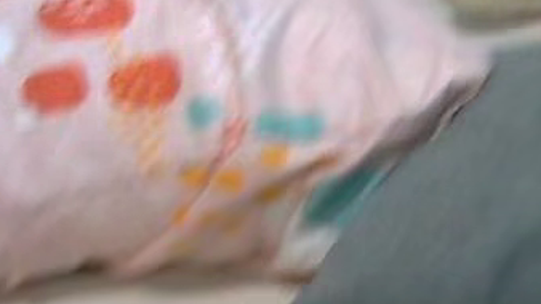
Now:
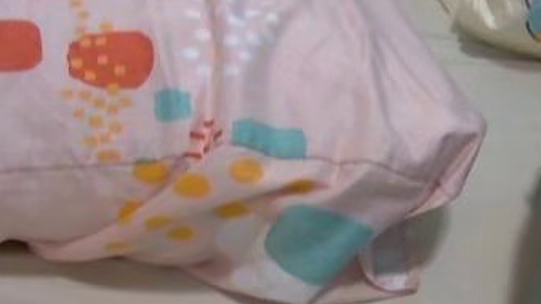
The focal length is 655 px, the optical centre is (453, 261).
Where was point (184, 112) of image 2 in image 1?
[214, 116]
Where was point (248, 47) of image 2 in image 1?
[260, 46]
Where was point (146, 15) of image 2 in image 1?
[168, 39]
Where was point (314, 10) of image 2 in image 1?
[313, 5]
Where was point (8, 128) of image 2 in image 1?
[70, 158]
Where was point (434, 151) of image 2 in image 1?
[442, 110]
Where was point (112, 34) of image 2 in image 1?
[143, 61]
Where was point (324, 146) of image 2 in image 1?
[340, 123]
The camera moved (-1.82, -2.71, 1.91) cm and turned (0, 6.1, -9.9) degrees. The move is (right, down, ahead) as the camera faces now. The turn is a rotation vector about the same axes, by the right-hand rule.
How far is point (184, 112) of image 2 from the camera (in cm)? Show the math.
In image 1: (214, 116)
Lens distortion: small
Without the rotation = (214, 116) rotated by (0, -6.1, 9.9) degrees = (162, 63)
Parallax in y = 63 − 112 = -49 px
Pixels from centre = 63 − 261 = -198 px
Depth = (focal length × move down − pixels from centre × move ahead) ÷ parallax = (655 × (-2.71) − (-198) × 1.91) ÷ (-49) = (-1775.05 − (-378.18)) ÷ (-49) = -1396.87 ÷ (-49) = 28.5 cm
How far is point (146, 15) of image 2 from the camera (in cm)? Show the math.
In image 1: (168, 39)
Lens distortion: small
Without the rotation = (168, 39) rotated by (0, -6.1, 9.9) degrees = (127, -27)
Parallax in y = -27 − 15 = -42 px
Pixels from centre = -27 − 261 = -288 px
Depth = (focal length × move down − pixels from centre × move ahead) ÷ parallax = (655 × (-2.71) − (-288) × 1.91) ÷ (-42) = (-1775.05 − (-550.08)) ÷ (-42) = -1224.97 ÷ (-42) = 29.2 cm
